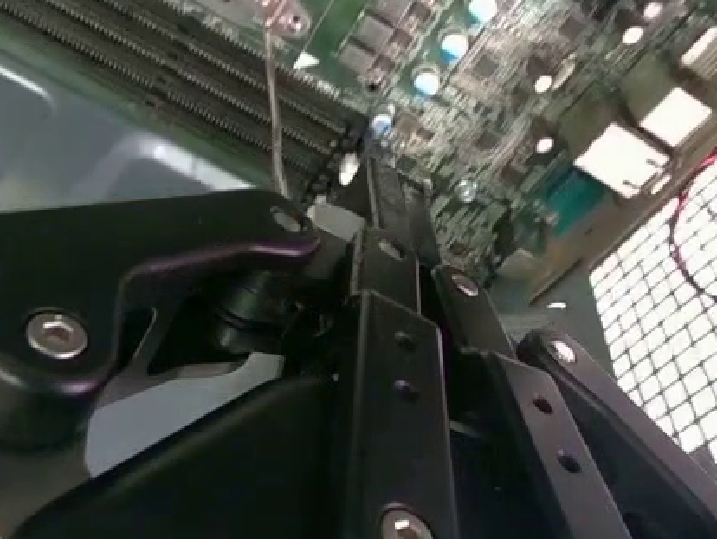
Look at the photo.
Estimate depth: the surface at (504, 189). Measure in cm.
Approx. 25.1 cm.

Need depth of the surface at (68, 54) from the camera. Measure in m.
Approx. 0.227 m.

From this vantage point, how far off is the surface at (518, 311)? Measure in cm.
Approx. 23.0 cm.

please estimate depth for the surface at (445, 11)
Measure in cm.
Approx. 21.0 cm.

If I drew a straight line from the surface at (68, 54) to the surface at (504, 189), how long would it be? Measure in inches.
Approx. 6.3 in.

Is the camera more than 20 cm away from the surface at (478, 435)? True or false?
False.

